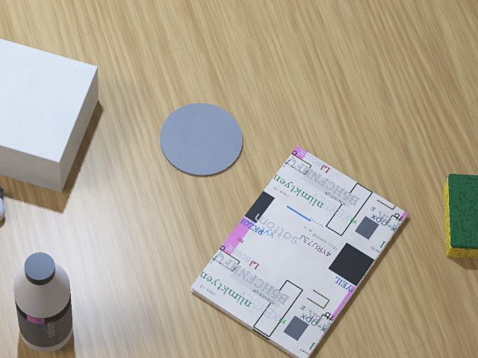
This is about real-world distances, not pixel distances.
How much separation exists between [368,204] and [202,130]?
21.1 cm

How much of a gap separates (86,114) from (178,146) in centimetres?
11.2

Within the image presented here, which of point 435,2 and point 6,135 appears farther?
point 435,2

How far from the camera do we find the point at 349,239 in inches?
66.06

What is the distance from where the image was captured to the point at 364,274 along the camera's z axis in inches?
65.31

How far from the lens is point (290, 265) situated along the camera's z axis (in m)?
1.658

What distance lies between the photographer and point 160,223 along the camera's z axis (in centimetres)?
168.0

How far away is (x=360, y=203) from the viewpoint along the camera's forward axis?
5.577ft

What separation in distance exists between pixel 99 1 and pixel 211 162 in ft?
0.851

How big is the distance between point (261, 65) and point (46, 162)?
1.007 feet

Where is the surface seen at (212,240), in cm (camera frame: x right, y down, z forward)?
(-3.0, 6.9, 167.5)

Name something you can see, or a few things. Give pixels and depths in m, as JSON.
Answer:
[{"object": "bottle", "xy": [43, 303], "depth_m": 1.494}]

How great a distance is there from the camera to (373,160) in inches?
68.43

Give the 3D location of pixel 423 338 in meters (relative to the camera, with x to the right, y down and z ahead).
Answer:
(0.203, 0.175, 1.638)

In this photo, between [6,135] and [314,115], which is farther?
[314,115]

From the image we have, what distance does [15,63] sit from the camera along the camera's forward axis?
5.511 feet

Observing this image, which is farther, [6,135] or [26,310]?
[6,135]

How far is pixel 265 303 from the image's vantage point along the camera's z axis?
5.360ft
